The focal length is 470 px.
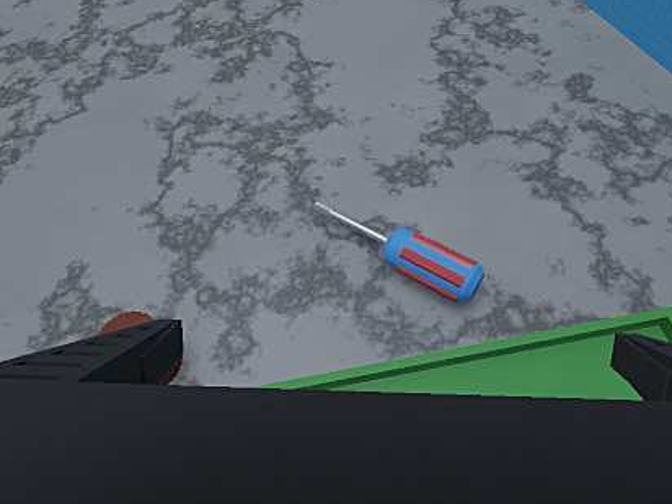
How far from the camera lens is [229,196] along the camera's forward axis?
10.41 inches

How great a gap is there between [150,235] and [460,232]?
0.163 meters

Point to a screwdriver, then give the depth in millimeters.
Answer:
(423,260), 205 millimeters

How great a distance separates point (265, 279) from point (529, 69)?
21.6cm

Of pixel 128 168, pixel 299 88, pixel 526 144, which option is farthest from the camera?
pixel 299 88

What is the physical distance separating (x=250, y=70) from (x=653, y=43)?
555mm

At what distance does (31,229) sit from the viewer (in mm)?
266

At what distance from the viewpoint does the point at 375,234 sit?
0.224 meters

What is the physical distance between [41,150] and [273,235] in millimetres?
171

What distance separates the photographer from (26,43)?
0.376 metres

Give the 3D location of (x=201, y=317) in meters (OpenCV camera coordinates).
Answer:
(-0.063, 0.031, 0.224)

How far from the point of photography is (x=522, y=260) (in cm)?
22.2

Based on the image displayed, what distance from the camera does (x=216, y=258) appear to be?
24.2 centimetres

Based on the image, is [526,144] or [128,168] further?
[128,168]

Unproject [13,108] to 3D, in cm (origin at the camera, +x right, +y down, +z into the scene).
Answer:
(-22.0, -9.8, 33.0)

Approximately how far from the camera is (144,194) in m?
0.272

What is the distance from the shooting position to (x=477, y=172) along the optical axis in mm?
255
